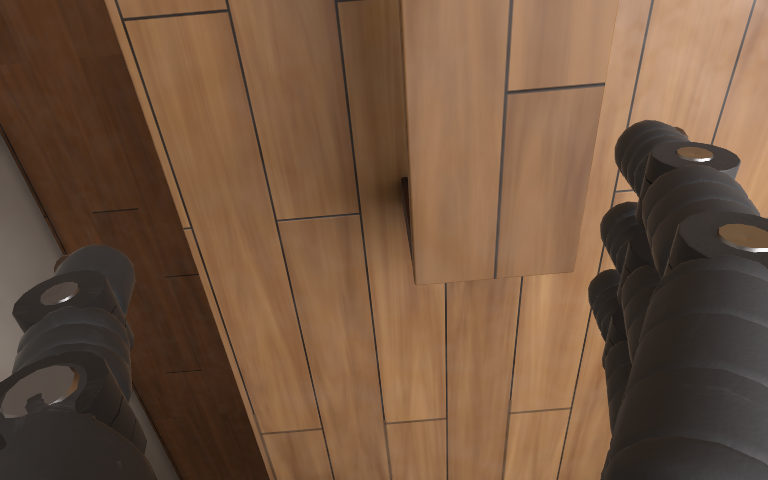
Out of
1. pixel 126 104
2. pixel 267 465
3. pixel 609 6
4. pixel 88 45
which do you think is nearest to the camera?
pixel 609 6

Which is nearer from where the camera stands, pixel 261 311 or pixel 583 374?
pixel 261 311

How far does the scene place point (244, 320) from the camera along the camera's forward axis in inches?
22.75

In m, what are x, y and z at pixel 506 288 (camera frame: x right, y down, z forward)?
(0.146, 0.058, 0.568)

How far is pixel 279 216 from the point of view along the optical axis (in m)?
0.505

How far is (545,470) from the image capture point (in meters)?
0.767

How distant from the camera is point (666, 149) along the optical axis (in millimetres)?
101

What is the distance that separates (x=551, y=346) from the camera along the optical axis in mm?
622

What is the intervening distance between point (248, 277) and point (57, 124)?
3.338 feet

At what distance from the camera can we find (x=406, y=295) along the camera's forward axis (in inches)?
22.35

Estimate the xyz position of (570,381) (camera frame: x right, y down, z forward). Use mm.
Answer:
(257, 195, 658)

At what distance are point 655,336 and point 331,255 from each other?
18.98 inches

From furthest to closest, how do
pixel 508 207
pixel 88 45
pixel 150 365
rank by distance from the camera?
pixel 150 365 → pixel 88 45 → pixel 508 207

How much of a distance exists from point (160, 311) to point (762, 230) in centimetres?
169.3

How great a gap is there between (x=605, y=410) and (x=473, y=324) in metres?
0.272

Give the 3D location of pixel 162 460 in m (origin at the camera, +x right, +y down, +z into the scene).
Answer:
(-0.883, 0.879, 1.905)

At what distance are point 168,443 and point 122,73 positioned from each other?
144.3 centimetres

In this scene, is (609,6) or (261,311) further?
(261,311)

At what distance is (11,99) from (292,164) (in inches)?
44.40

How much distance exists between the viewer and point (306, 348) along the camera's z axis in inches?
23.87

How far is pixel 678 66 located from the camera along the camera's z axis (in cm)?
44.0

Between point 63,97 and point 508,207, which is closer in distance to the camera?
point 508,207

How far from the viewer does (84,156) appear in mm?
1269
